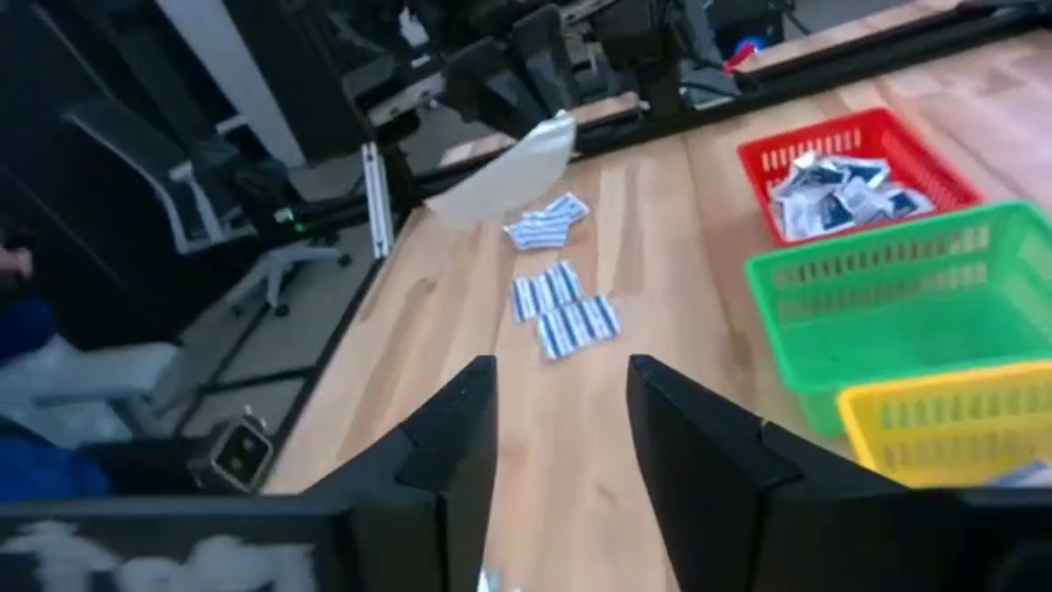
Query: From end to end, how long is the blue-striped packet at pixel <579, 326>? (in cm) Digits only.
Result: 6.4
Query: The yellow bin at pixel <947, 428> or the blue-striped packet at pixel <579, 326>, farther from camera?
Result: blue-striped packet
